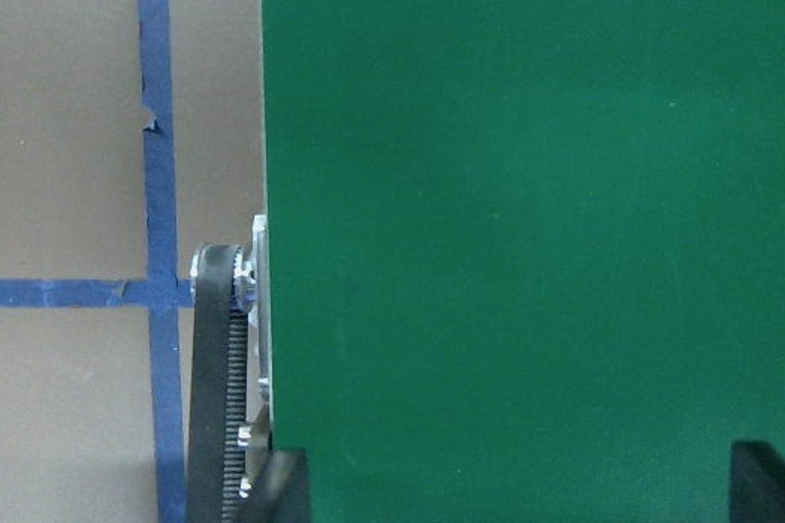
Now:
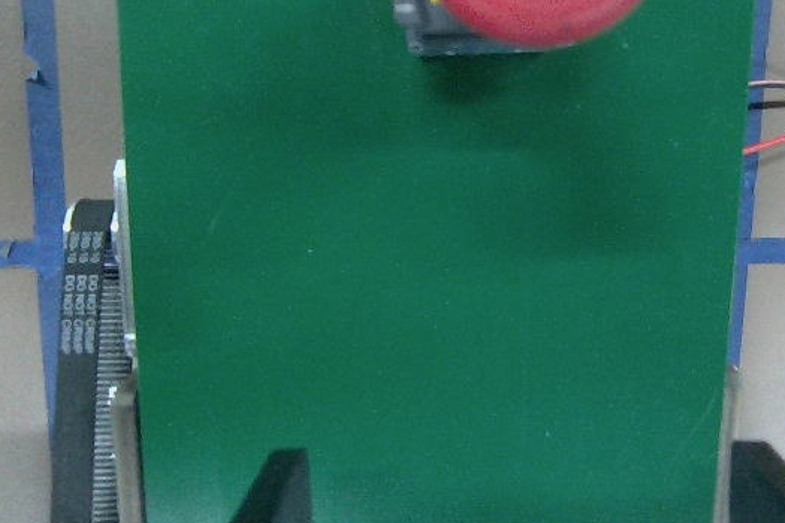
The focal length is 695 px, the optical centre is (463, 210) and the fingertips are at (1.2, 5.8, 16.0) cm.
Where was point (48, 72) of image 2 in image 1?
[164, 121]
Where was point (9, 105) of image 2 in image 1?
[127, 153]
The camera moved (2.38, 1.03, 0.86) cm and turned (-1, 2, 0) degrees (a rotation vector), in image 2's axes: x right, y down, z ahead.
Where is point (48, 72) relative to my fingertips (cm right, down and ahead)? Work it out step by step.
In image 1: (164, 121)
Lens distortion: small
With the camera's turn undone = (164, 121) rotated by (1, -2, 0) degrees = (134, 107)
Disparity in x = 134 - 48 = 86 px
Pixels from centre = 134 - 463 = -329 px
Depth = (focal length · move right - pixels from centre · move ahead) / disparity = (695 · 2.38 - (-329) · 0.86) / 86 = (1654.1 - (-282.94)) / 86 = 1937.04 / 86 = 22.5 cm
Right of the camera = (x - centre x) · depth / focal length = (48 - 463) · 22.5 / 695 = -13.4 cm
Down from the camera = (y - centre y) · depth / focal length = (72 - 210) · 22.5 / 695 = -4.5 cm
From the fingertips = (right, down, depth) - fingertips = (-13.4, -4.5, 22.5) - (1.2, 5.8, 16.0) = (-14.6, -10.3, 6.5) cm
Is that point where the fingertips would close? no
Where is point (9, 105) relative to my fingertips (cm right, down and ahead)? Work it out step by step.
In image 1: (127, 153)
Lens distortion: small
With the camera's turn undone = (127, 153) rotated by (1, -2, 0) degrees = (96, 140)
Disparity in x = 96 - 9 = 87 px
Pixels from centre = 96 - 463 = -367 px
Depth = (focal length · move right - pixels from centre · move ahead) / disparity = (695 · 2.38 - (-367) · 0.86) / 87 = (1654.1 - (-315.62)) / 87 = 1969.72 / 87 = 22.6 cm
Right of the camera = (x - centre x) · depth / focal length = (9 - 463) · 22.6 / 695 = -14.8 cm
Down from the camera = (y - centre y) · depth / focal length = (105 - 210) · 22.6 / 695 = -3.4 cm
From the fingertips = (right, down, depth) - fingertips = (-14.8, -3.4, 22.6) - (1.2, 5.8, 16.0) = (-16.0, -9.2, 6.6) cm
Is that point where the fingertips would close? no
